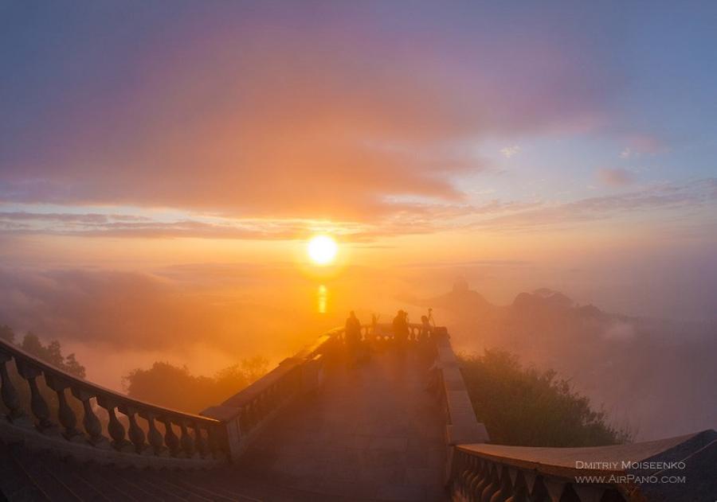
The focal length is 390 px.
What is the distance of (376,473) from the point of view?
7.20 m

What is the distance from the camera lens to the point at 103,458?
15.1 feet

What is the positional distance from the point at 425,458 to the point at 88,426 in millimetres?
5817

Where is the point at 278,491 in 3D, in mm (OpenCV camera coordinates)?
(-1320, 3967, 6430)

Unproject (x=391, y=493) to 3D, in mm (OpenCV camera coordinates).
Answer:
(555, 4077, 6543)

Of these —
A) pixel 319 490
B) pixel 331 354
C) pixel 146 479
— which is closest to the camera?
pixel 146 479

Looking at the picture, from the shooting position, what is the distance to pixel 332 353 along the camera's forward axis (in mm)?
15273

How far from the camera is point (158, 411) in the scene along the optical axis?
18.1 feet

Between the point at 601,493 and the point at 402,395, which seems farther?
the point at 402,395

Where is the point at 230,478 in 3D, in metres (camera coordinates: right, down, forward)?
(-2.20, 3.91, 6.70)

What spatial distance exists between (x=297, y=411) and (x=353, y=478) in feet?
11.4

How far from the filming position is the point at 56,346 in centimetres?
4238

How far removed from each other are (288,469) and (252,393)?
1832 mm

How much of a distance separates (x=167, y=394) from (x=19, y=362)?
48.9 meters

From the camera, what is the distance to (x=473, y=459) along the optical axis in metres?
4.53

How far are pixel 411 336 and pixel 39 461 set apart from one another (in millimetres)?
15422

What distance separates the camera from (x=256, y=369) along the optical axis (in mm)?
36656

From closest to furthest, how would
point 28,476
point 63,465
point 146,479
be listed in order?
1. point 28,476
2. point 63,465
3. point 146,479

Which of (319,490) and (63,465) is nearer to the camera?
(63,465)

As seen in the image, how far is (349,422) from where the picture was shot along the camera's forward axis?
31.2 ft

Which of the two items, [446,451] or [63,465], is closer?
[63,465]

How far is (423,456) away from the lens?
25.5 ft

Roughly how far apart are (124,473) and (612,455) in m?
5.19
